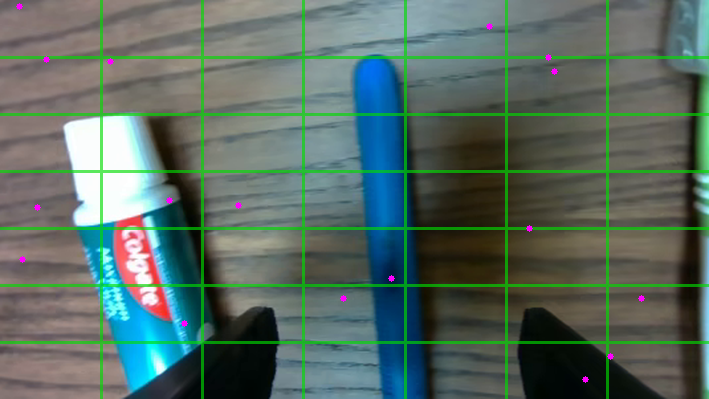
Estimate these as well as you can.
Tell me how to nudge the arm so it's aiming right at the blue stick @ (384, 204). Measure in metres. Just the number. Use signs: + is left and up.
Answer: [0.001, 0.025]
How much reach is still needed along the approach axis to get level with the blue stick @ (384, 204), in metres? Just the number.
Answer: 0.014
